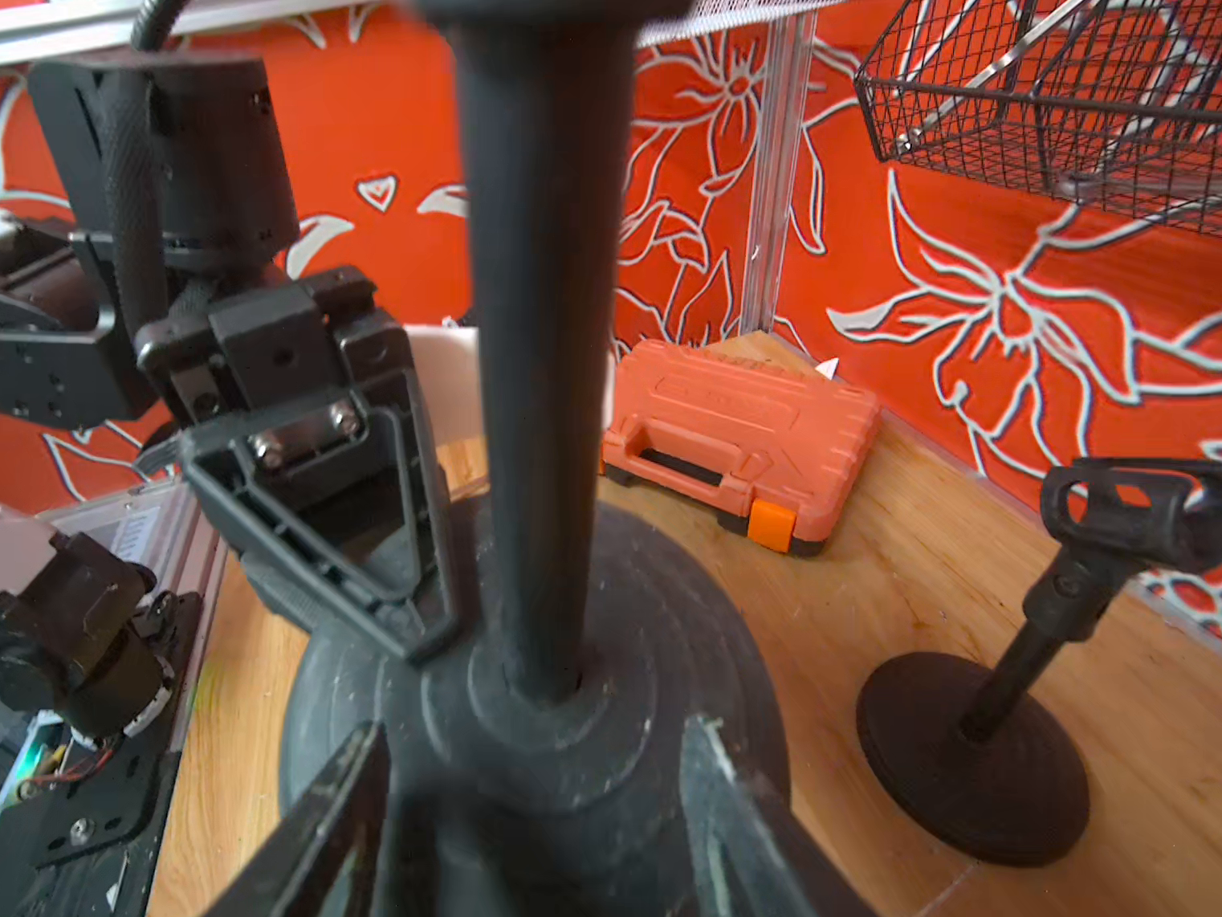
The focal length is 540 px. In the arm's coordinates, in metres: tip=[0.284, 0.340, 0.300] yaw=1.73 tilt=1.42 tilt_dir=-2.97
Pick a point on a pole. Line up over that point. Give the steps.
Pole: at (534, 348)
Going straight down, the gripper lands at: (541, 749)
Error right in the picture ≈ 0.006 m
Error up in the picture ≈ 0.002 m
Picture right, in the arm's axes = (cos(yaw), sin(yaw)) = (cos(1.73), sin(1.73)) = (-0.159, 0.987)
Picture up, in the arm's axes = (-sin(yaw), cos(yaw)) = (-0.987, -0.159)
Move = error right * picture right + error up * picture up = 0.006 * (-0.159, 0.987) + 0.002 * (-0.987, -0.159) = (-0.003, 0.006) m
Target = tip + move = (0.284, 0.340) + (-0.003, 0.006) = (0.281, 0.346) m
Distance to move = sqrt((-0.003)^2 + 0.006^2) = 0.007 m
Already lined up (within 0.02 m)? 0.007 < 0.02, so yes
